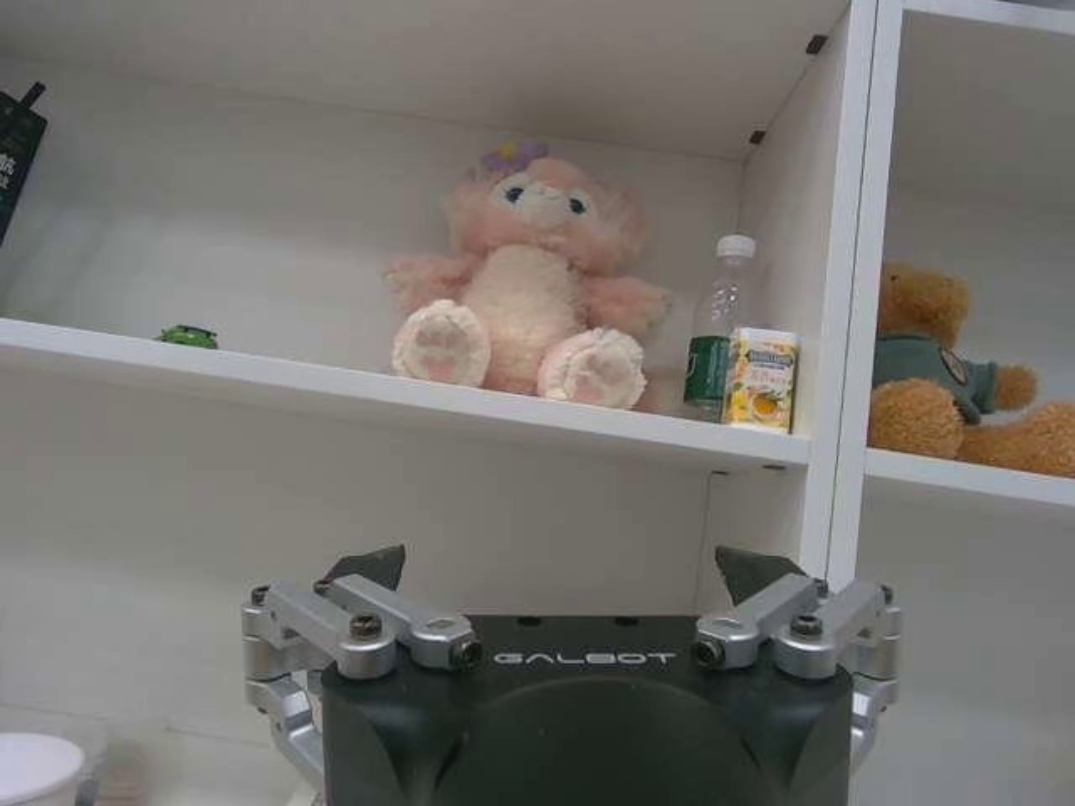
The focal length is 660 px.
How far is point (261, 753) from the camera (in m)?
0.62
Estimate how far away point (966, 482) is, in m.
0.44
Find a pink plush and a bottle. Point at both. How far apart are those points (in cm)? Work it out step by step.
Pink plush: at (528, 314), depth ≈ 54.2 cm
Bottle: at (723, 306), depth ≈ 55.3 cm
Gap across the image ≈ 16.4 cm
Depth gap = 55.3 - 54.2 = 1.1 cm
Distance = √(gap across the image² + depth gap²) = √(16.4² + 1.1²) = 16.4 cm
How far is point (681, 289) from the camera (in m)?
0.70
